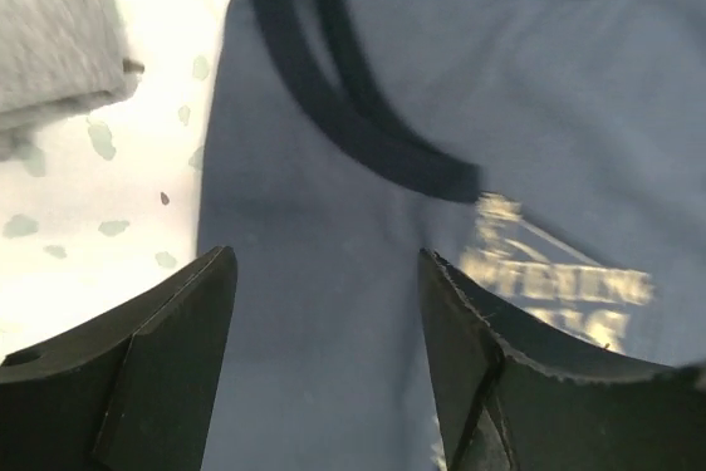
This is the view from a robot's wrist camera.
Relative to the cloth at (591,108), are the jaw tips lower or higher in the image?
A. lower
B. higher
A
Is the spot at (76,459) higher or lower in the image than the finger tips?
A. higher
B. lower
B
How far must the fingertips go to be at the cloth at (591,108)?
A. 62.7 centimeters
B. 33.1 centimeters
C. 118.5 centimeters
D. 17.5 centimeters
D
